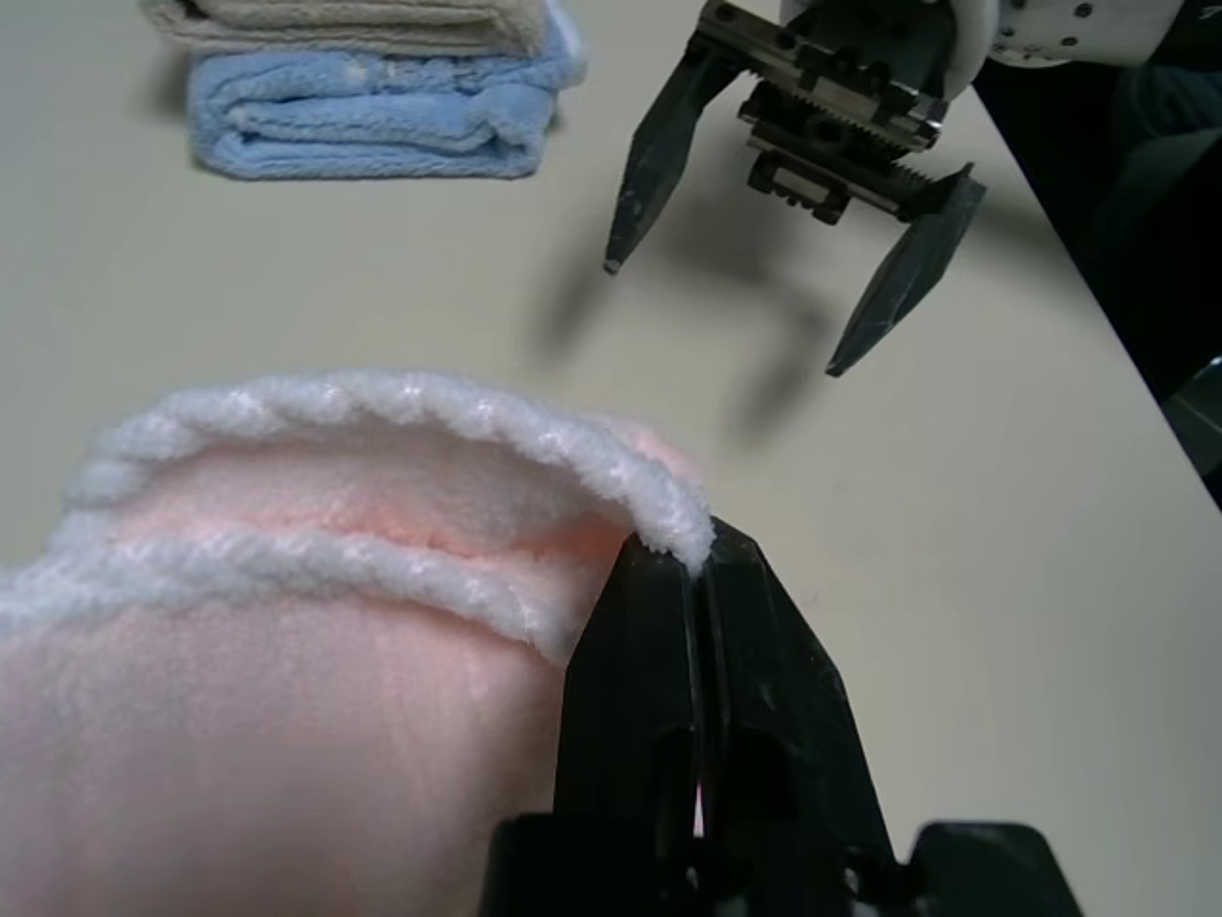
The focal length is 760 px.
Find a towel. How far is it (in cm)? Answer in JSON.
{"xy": [375, 33], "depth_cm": 31.3}
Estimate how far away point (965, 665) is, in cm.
22.1
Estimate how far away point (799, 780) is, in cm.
6.9
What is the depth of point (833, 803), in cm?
6.7
